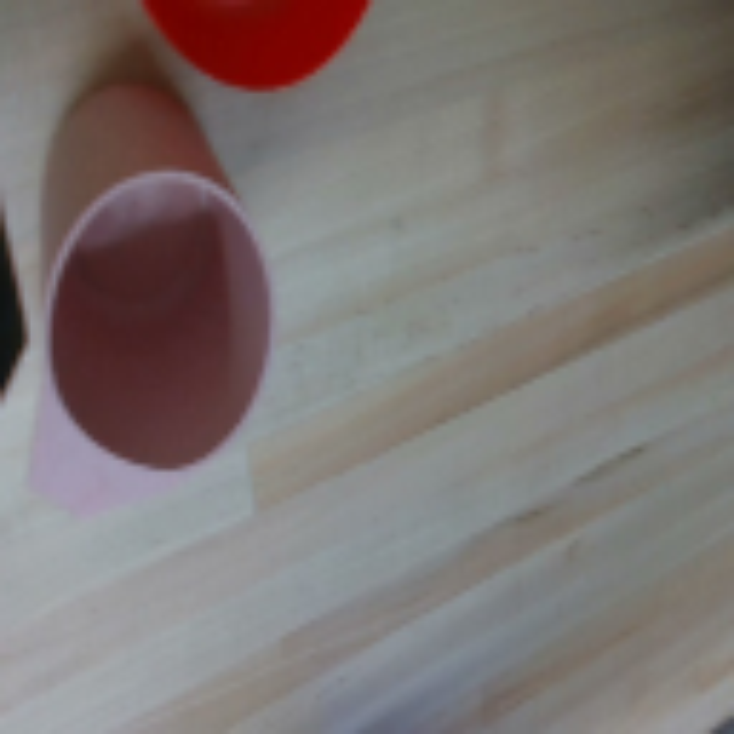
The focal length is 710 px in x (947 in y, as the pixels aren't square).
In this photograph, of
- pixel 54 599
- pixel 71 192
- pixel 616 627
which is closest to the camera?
pixel 71 192

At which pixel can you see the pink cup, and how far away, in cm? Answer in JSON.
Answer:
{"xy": [151, 318], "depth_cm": 34.0}

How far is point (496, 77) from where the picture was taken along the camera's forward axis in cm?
36.9

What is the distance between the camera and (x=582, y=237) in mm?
419

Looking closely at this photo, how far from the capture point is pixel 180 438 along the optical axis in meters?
0.266

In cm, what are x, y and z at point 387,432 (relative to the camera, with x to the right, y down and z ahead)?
(1.1, 3.0, 41.6)

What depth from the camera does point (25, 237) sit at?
314 mm

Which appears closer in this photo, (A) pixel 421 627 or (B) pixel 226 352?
(B) pixel 226 352

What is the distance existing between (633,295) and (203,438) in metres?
0.297

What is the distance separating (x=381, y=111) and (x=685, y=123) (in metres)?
0.192

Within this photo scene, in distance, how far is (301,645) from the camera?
44.0 cm

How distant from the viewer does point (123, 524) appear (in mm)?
371

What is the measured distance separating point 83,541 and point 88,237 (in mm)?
121

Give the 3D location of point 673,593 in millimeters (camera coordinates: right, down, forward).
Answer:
(238, 133, 557)

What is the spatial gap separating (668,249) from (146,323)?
314mm

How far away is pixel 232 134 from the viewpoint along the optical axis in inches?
13.09

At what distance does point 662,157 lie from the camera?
0.421 metres

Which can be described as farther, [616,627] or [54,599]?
[616,627]

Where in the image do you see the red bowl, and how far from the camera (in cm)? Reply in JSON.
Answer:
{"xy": [260, 31], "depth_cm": 30.6}
